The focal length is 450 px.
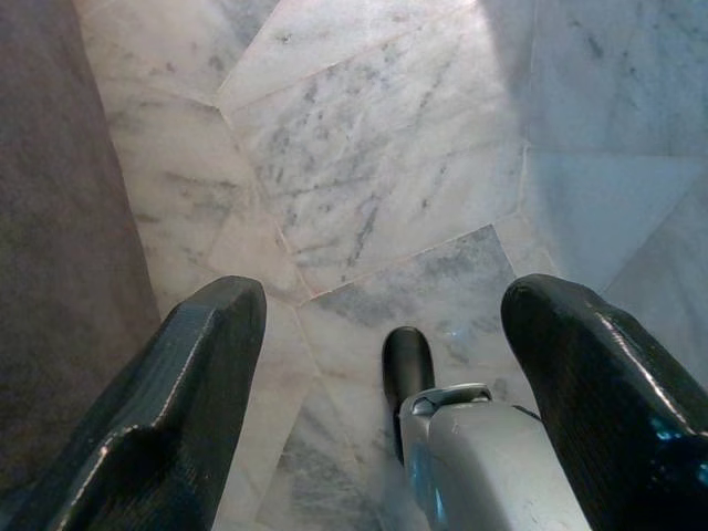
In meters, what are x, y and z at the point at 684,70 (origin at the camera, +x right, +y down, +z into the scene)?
(0.471, -0.283, 0.648)

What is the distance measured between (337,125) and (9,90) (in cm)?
39.6

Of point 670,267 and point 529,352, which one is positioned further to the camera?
point 670,267

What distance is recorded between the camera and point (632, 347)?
68mm

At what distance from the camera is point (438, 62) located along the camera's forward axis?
2.183 feet

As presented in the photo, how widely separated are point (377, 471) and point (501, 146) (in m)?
0.504

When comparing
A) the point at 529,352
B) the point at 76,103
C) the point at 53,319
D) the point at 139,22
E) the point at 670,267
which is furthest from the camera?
the point at 139,22

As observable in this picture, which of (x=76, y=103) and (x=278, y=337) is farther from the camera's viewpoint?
(x=278, y=337)

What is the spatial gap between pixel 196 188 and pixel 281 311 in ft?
0.745

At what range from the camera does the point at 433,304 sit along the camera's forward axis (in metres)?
0.653

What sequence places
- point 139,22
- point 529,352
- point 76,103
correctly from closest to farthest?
point 529,352, point 76,103, point 139,22

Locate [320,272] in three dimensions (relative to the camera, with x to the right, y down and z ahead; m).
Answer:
(-0.056, 0.011, 0.664)

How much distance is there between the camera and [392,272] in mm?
658

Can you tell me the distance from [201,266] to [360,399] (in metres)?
0.307

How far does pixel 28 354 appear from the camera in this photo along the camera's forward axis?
1.046 ft

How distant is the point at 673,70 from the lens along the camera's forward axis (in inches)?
25.55

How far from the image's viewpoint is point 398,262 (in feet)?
2.159

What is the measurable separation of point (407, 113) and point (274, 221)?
0.254 m

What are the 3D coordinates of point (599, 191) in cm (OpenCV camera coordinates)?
(34.6, -10.6, 64.6)

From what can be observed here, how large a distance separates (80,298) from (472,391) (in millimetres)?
361

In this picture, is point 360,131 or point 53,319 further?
point 360,131

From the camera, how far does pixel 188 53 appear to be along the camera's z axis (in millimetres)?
687

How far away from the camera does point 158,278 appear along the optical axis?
2.232 feet
